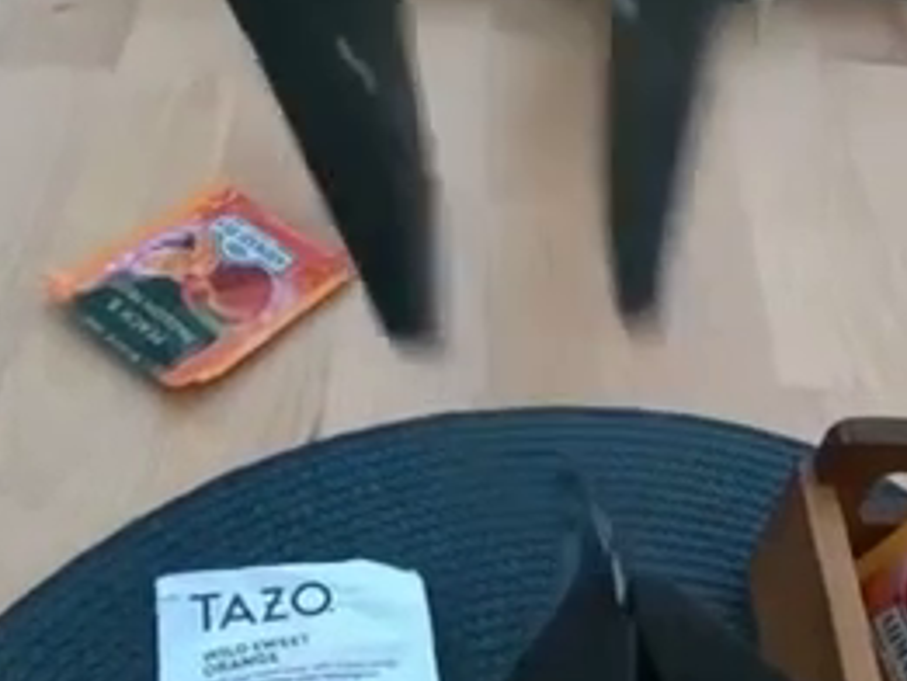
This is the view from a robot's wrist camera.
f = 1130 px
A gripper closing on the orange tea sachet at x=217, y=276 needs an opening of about 72mm.
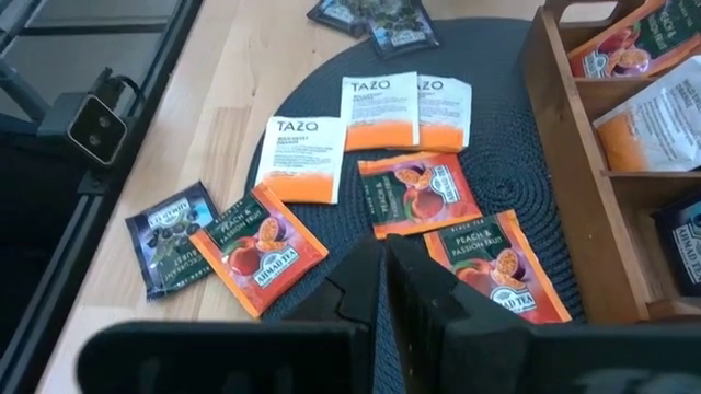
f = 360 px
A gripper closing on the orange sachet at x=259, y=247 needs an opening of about 64mm.
